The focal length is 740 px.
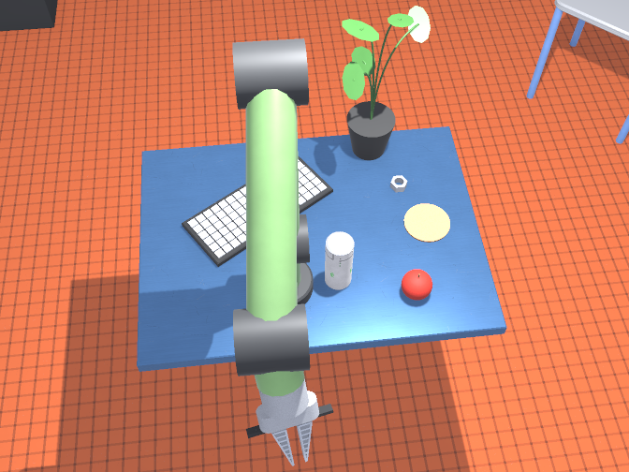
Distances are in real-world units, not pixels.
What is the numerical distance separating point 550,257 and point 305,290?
1343mm

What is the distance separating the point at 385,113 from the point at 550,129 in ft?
4.692

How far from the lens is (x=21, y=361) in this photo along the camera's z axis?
7.431 ft

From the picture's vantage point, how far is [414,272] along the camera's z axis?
4.649 ft

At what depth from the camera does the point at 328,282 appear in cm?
144.7

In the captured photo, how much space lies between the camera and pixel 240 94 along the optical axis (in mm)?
961

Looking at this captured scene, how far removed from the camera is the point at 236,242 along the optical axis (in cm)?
150.0

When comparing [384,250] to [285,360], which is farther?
[384,250]

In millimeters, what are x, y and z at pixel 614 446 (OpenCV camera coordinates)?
(866, 607, 2121)

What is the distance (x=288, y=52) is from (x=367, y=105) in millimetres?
671

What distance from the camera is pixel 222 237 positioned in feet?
4.953

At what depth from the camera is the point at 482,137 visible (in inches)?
109.52

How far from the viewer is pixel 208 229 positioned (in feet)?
4.975

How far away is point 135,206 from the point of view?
8.513ft

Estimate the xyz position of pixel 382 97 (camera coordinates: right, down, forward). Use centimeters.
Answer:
(26.6, -54.2, 289.4)

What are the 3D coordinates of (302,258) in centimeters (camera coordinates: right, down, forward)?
(-2.1, 3.9, 129.6)

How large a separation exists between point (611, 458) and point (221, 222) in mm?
1363

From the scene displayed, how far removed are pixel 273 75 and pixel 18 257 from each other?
180.9 cm

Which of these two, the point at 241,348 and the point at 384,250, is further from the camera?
the point at 384,250

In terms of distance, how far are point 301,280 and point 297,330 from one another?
0.485 metres
